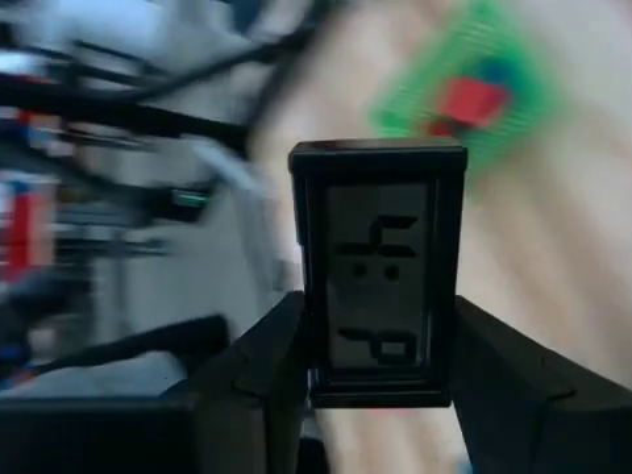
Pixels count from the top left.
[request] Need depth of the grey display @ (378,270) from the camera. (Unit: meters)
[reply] approx. 0.09 m
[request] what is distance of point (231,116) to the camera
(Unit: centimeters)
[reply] approx. 75 cm
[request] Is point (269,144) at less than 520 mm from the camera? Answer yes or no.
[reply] no
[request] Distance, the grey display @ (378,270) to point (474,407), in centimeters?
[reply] approx. 3 cm
